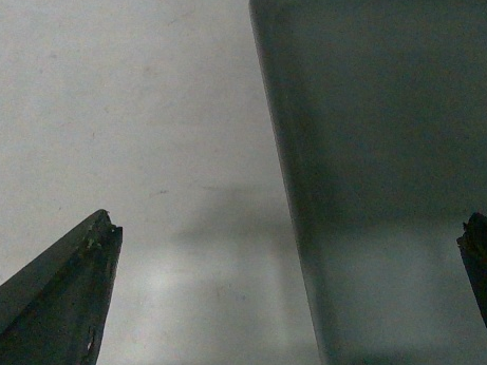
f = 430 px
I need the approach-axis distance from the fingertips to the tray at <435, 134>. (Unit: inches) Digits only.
2.0
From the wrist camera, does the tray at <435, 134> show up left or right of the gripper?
right
